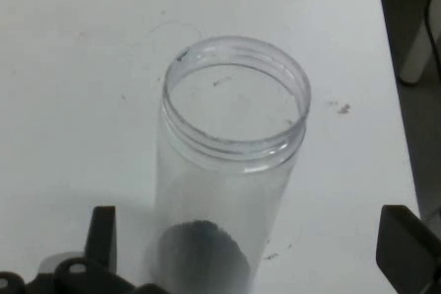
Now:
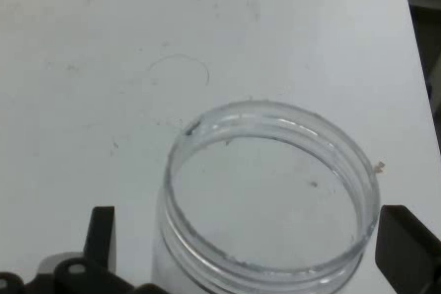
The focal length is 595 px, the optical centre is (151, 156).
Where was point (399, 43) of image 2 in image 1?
[365, 5]
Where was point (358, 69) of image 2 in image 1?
[330, 28]
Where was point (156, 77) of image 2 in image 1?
[155, 41]
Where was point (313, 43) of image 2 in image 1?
[291, 8]
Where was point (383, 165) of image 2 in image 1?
[348, 106]
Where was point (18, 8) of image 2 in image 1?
out of view
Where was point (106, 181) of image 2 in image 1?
[116, 127]
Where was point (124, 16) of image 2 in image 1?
out of view
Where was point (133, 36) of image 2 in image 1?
[134, 6]
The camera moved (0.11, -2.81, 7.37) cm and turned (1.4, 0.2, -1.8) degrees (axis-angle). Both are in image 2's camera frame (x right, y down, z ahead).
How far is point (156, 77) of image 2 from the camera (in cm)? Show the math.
Same point in image 1: (155, 41)
Lens distortion: small
Without the rotation = (155, 41) rotated by (-1.4, -0.2, 1.8) degrees = (156, 56)
Disparity in y = 56 - 77 = -21 px
Pixels from centre = 56 - 156 = -100 px
Depth = (focal length · move down - pixels from centre · move ahead) / disparity = (595 · (-2.81) - (-100) · 7.37) / (-21) = (-1671.95 - (-737)) / (-21) = -934.95 / (-21) = 44.5 cm
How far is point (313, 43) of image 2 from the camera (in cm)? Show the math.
Same point in image 1: (291, 8)
Lens distortion: small
Without the rotation = (291, 8) rotated by (-1.4, -0.2, 1.8) degrees = (292, 28)
Disparity in x = 292 - 313 = -21 px
Pixels from centre = 292 - 151 = 141 px
Depth = (focal length · move right - pixels from centre · move ahead) / disparity = (595 · 0.11 - 141 · 7.37) / (-21) = (65.45 - 1039.17) / (-21) = -973.72 / (-21) = 46.4 cm
